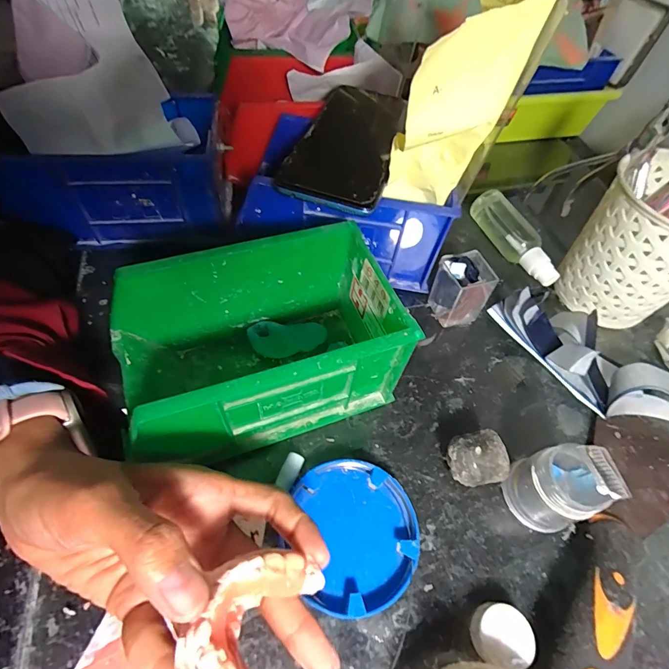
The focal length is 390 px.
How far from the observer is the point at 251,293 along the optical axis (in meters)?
0.272

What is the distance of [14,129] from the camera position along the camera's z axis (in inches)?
11.17

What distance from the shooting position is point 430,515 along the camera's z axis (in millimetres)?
248

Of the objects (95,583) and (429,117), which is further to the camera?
(429,117)

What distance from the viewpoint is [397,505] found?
245 millimetres

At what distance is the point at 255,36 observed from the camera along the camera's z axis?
1.340 feet

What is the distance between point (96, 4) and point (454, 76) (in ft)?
1.002

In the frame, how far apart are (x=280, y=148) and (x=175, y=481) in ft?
0.985

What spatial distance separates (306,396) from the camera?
0.777 ft

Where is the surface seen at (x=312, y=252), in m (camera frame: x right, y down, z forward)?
(-0.015, -0.055, 0.263)

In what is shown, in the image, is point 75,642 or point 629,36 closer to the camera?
point 75,642

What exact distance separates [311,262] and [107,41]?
273 mm

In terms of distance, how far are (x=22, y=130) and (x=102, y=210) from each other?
2.73 inches

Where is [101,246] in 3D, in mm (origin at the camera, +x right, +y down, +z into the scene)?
(-208, -79, 349)

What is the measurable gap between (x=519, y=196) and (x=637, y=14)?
0.764 feet

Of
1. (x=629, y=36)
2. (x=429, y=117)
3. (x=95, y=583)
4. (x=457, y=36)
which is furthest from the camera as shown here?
(x=629, y=36)

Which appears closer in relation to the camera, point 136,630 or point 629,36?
point 136,630

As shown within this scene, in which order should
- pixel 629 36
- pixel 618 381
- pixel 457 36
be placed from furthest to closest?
pixel 629 36, pixel 618 381, pixel 457 36

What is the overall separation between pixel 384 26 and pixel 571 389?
0.408 meters

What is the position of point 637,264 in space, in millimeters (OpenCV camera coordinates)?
(220, -51, 284)

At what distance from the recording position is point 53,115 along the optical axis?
0.932ft

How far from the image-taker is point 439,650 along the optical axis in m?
0.211

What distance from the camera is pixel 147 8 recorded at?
2.333 feet
